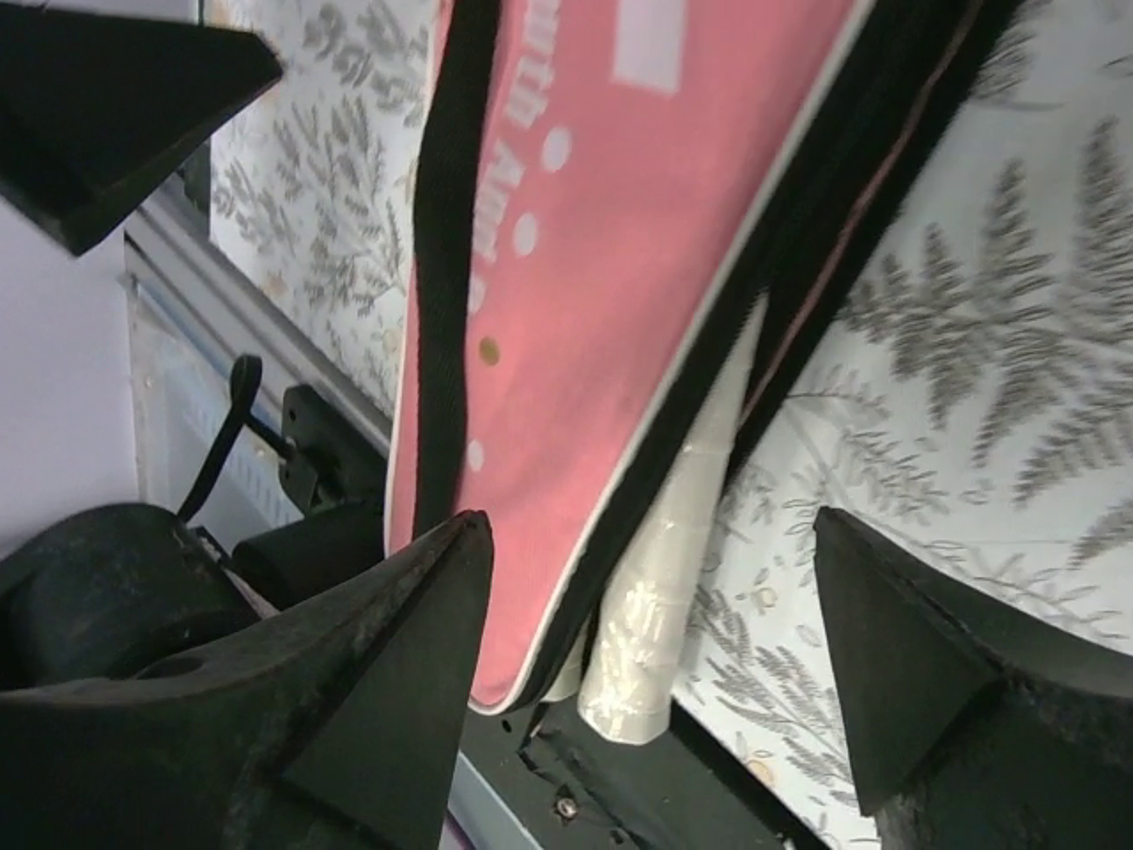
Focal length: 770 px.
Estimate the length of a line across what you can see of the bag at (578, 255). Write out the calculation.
True size ≈ 12.5 cm
Edges: (420, 161), (790, 381)
Apparent size = √((790 - 420)² + (381 - 161)²) = 430 px
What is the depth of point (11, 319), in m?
0.47
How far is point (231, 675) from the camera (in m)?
0.07
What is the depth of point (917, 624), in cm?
9.0
